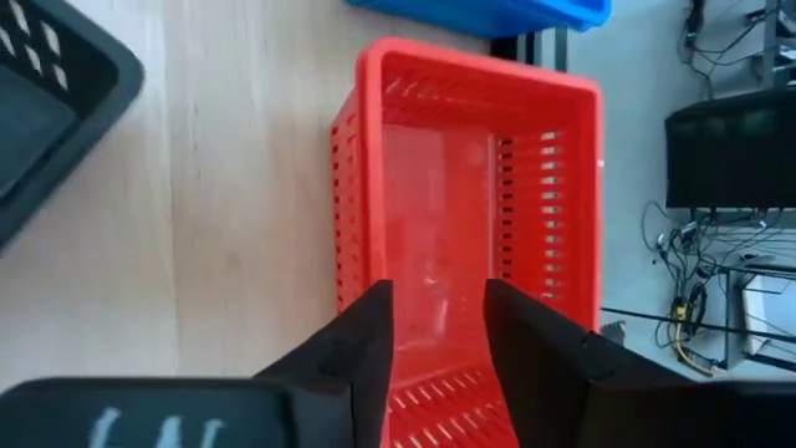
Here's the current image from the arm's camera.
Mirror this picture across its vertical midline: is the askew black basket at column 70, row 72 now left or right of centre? Right.
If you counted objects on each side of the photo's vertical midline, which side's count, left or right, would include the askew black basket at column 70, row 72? Left.
